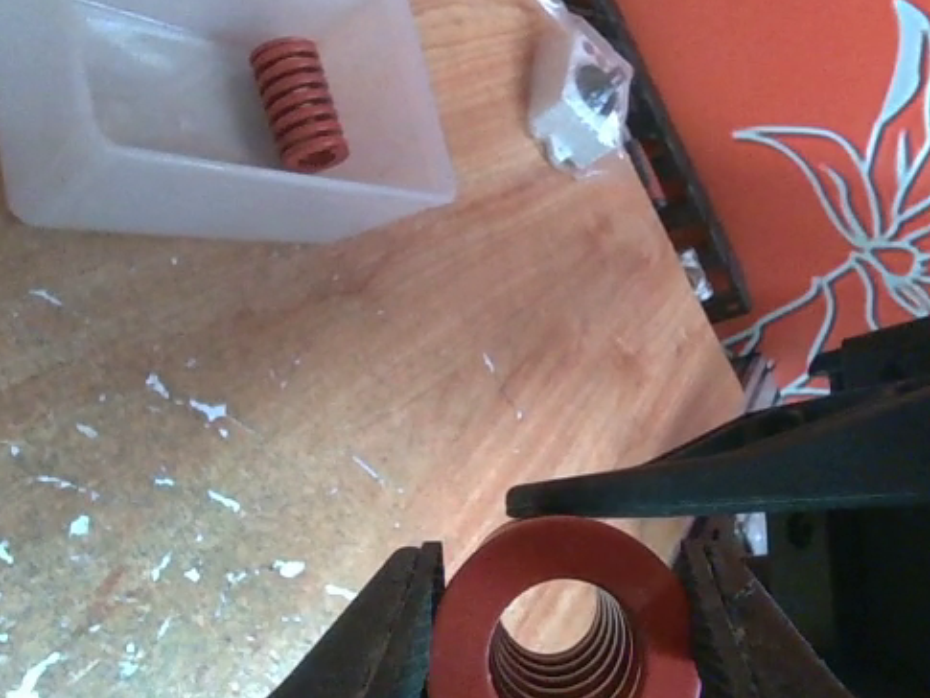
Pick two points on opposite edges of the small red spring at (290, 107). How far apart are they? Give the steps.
True size ≈ 2.9 cm
Edge pixels: (265, 116), (330, 94)
Apparent size = √((330 - 265)² + (116 - 94)²) = 69 px
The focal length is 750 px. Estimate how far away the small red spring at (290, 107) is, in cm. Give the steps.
Distance from the camera = focal length · true size / apparent size = 750 · 2.9 / 69 = 31.5 cm
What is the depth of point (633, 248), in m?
0.595
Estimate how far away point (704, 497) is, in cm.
10.8
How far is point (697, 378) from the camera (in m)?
0.617
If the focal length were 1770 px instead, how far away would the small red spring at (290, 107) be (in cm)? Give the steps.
Distance from the camera = focal length · true size / apparent size = 1770 · 2.9 / 69 = 74.4 cm
